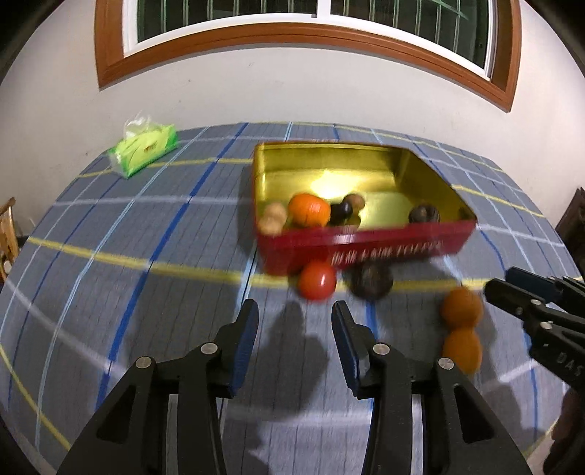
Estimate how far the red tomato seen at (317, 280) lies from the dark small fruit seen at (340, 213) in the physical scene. About 9.3 cm.
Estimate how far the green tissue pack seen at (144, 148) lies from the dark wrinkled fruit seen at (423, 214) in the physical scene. About 45.7 cm.
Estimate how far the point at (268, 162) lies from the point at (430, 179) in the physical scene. About 22.6 cm.
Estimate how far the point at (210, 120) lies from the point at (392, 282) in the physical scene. About 68.3 cm.
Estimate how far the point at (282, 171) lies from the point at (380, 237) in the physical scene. About 18.7 cm.
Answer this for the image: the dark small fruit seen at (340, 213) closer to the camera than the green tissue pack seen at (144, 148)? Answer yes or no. Yes.
